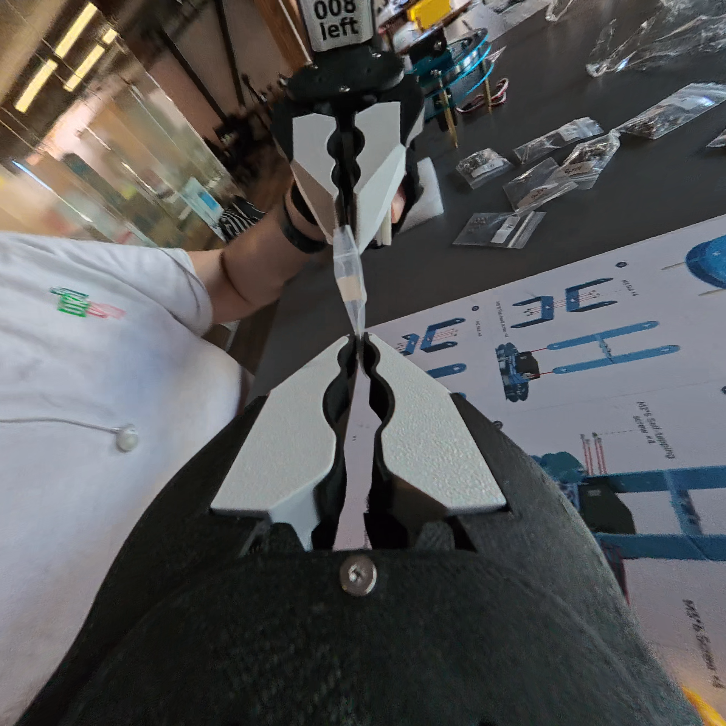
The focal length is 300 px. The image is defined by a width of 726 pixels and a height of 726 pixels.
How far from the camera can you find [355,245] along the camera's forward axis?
0.141m

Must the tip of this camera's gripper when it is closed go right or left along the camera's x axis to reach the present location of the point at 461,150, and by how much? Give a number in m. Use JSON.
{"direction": "right", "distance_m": 0.120}

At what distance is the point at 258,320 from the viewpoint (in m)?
2.944

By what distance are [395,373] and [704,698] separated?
13.1cm

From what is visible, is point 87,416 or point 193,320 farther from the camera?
point 193,320

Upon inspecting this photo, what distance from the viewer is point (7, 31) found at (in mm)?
2155

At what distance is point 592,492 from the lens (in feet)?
0.399

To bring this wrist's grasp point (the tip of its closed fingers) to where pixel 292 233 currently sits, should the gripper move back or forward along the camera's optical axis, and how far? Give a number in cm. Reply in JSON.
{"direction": "forward", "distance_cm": 15.5}

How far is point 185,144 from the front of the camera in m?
3.175

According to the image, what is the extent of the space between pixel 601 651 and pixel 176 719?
5.6cm

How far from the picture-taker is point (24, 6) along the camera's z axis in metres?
2.224

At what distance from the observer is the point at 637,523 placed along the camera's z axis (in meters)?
0.110

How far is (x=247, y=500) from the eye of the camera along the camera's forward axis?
0.066 m

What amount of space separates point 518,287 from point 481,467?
179 mm

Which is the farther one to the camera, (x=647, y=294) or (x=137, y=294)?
(x=137, y=294)

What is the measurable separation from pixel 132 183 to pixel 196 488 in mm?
3465

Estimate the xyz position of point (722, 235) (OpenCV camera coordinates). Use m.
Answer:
(0.195, -0.069, 0.165)

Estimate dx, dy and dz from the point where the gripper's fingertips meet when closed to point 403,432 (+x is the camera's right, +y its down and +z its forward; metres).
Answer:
(0.012, 0.032, -0.071)

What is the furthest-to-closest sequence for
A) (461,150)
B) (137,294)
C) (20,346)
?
(461,150), (137,294), (20,346)

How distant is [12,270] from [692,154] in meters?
0.515

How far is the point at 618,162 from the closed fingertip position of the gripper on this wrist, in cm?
25.4

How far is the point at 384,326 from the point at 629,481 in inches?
7.16

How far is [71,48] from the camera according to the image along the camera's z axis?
95.77 inches

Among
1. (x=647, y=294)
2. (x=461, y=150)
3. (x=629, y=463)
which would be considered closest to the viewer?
(x=629, y=463)

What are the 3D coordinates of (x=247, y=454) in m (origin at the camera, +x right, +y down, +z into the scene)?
(-0.029, 0.023, 0.076)

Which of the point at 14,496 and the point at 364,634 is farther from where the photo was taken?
the point at 14,496

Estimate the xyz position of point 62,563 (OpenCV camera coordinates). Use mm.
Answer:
(-179, 120, 181)
